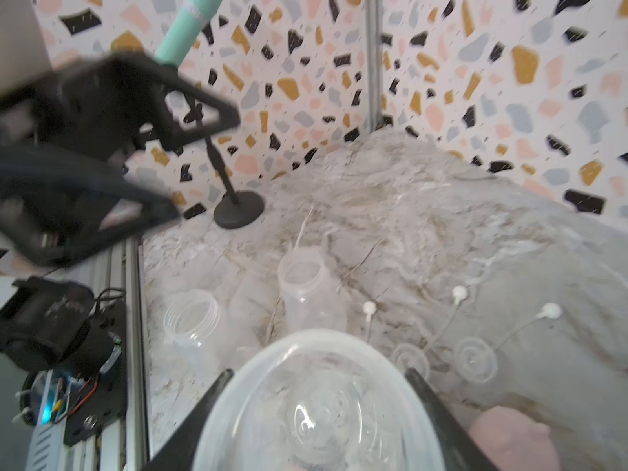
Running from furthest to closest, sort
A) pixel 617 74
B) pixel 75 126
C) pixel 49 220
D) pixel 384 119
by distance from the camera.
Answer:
pixel 384 119 → pixel 617 74 → pixel 75 126 → pixel 49 220

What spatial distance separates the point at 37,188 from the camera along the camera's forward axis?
115 millimetres

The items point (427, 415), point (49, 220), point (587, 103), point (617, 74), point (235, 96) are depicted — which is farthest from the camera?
point (235, 96)

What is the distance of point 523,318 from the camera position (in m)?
0.337

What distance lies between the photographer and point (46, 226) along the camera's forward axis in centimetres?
12.7

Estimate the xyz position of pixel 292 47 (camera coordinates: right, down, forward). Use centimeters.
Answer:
(-5.0, -40.7, 61.2)

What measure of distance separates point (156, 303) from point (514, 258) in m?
0.601

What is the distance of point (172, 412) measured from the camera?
344 millimetres

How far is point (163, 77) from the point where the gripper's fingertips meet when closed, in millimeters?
198

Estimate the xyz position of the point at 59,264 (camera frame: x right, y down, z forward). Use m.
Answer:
(-0.125, 0.013, 0.133)

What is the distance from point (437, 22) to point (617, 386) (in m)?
0.618

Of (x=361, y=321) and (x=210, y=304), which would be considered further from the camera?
(x=361, y=321)

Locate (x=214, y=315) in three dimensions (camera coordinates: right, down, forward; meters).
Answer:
(-0.103, 0.077, 0.276)

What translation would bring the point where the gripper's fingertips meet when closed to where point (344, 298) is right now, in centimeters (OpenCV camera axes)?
(4.4, 4.1, 31.3)

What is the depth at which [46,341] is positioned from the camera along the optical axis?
0.303 meters

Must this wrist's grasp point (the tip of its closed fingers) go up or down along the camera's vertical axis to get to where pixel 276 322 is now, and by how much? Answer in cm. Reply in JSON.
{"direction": "down", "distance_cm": 7.3}

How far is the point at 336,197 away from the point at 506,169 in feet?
1.182

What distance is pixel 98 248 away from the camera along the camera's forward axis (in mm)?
139

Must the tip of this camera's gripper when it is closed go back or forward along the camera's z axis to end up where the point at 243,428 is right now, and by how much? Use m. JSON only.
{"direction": "back", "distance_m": 0.034}

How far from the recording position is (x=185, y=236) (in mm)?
591

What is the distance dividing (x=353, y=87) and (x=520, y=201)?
1.628 feet

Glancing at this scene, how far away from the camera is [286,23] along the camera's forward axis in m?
0.583

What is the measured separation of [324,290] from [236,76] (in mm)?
526

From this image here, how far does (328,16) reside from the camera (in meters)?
0.612

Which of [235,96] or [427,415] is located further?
[235,96]

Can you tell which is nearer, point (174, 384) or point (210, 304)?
point (210, 304)

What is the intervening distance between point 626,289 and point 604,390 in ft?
0.492
